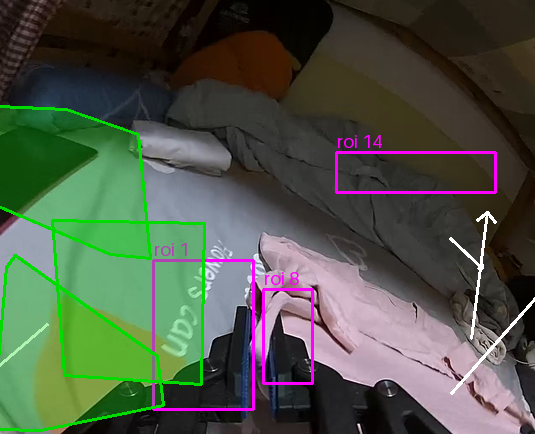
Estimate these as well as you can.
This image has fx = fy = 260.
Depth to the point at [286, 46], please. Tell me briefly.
The point at [286, 46] sits 97.6 cm from the camera.

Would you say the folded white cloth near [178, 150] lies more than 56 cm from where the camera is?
Nope

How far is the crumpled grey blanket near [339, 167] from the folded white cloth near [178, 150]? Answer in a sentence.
The real-world distance between the crumpled grey blanket near [339, 167] and the folded white cloth near [178, 150] is approximately 51.0 cm.

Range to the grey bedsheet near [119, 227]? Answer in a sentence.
The grey bedsheet near [119, 227] is at a depth of 22.4 cm.

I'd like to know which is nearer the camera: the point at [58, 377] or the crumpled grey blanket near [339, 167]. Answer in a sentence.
The nearer to the camera, of the point at [58, 377] and the crumpled grey blanket near [339, 167], is the point at [58, 377].

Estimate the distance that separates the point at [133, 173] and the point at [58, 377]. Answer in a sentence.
The Euclidean distance from the point at [133, 173] to the point at [58, 377] measures 29.6 cm.

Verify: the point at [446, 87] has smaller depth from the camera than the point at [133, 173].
Nope

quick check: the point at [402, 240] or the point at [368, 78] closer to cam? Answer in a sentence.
Of the two, the point at [402, 240] and the point at [368, 78], the one nearest the camera is the point at [402, 240].

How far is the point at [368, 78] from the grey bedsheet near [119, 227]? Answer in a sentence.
Measured in 3D, the distance from the point at [368, 78] to the grey bedsheet near [119, 227] is 121.0 cm.

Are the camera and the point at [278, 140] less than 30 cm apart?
Nope

